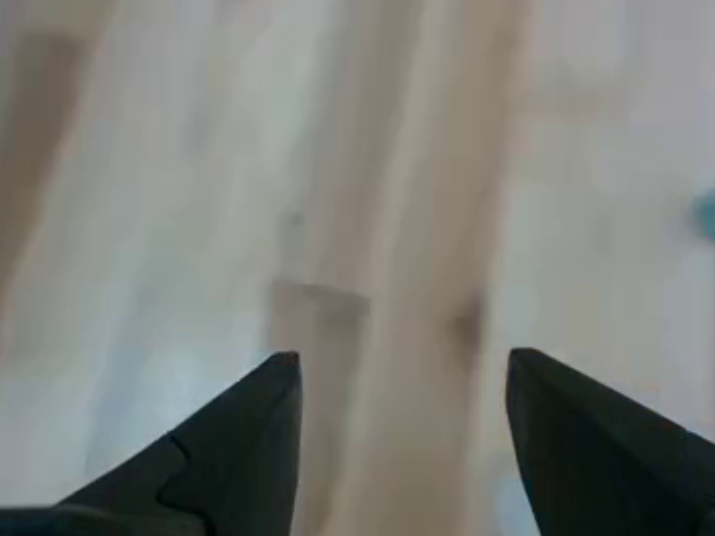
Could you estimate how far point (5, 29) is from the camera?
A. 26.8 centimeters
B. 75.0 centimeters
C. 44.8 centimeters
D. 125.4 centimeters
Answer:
A
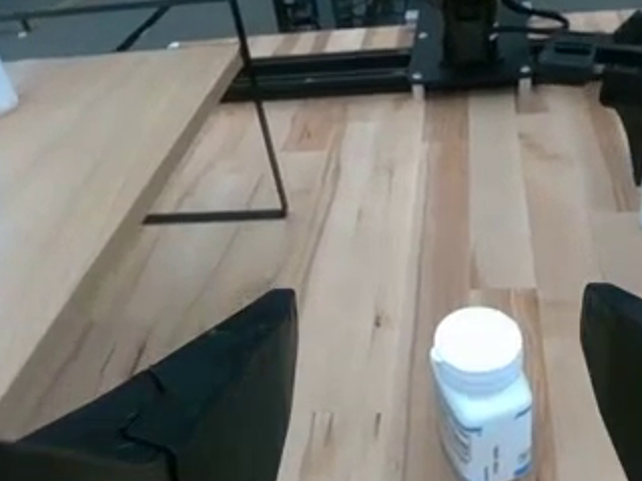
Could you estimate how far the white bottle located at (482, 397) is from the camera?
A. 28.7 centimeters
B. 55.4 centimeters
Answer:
A
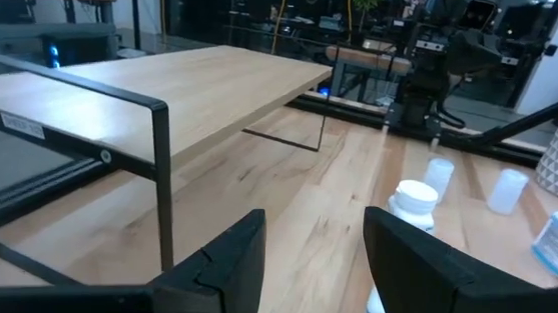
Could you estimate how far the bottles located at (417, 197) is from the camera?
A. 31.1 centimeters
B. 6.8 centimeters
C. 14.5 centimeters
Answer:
A
